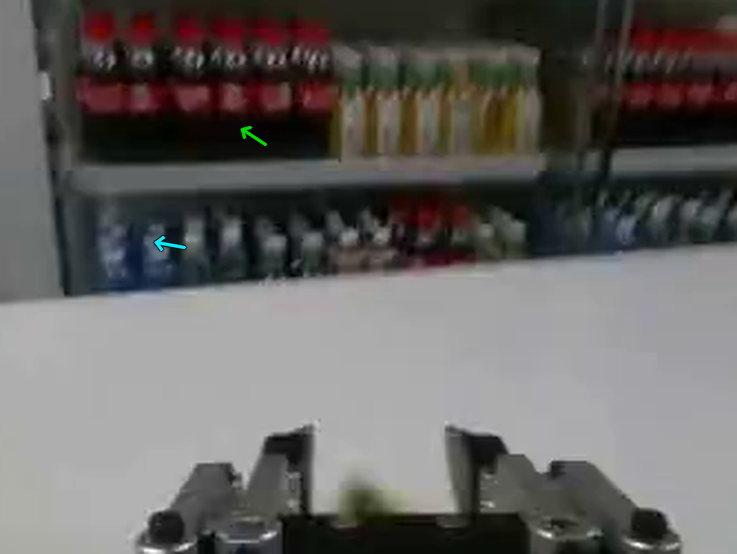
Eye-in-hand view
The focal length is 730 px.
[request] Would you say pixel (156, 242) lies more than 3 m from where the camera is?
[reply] no
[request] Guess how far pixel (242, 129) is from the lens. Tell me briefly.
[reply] Estimated at 1.31 m.
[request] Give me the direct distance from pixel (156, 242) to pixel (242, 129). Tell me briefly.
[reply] About 0.27 m apart.
